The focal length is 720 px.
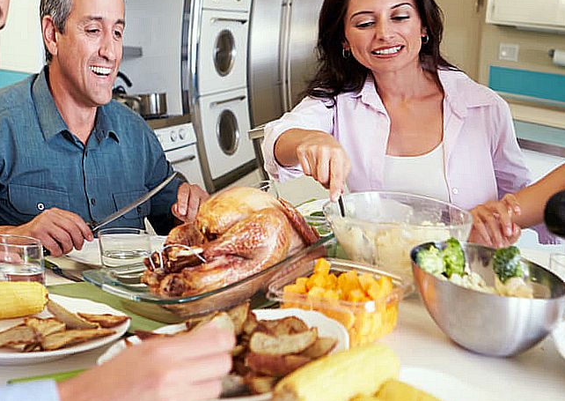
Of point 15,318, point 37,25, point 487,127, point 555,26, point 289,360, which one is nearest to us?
point 289,360

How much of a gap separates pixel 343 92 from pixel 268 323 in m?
0.95

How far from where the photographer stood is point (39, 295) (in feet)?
2.22

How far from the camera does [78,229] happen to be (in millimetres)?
921

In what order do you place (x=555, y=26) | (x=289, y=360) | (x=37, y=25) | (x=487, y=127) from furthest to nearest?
(x=555, y=26) → (x=37, y=25) → (x=487, y=127) → (x=289, y=360)

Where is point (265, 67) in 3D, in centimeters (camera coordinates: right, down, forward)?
(-5, -35, 191)

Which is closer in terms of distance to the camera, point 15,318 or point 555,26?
point 15,318

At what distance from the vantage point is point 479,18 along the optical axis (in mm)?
2034

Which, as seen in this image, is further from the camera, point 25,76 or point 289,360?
point 25,76

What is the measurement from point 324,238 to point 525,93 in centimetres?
165

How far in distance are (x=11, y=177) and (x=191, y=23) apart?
811 mm

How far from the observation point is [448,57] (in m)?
2.01

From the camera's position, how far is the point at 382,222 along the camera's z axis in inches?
32.0

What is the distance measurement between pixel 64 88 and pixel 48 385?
3.24ft

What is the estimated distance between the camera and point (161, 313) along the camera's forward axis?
709mm

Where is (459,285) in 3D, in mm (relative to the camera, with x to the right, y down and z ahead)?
(150, 72, 615)

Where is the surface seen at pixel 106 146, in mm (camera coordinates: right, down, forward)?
(-331, -101, 1335)

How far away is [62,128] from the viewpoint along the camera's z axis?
1.27m

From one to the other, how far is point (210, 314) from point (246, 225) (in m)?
0.14

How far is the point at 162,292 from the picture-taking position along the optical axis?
69 centimetres

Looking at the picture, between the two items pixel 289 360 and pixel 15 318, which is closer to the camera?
pixel 289 360

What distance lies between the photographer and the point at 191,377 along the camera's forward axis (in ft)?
1.48
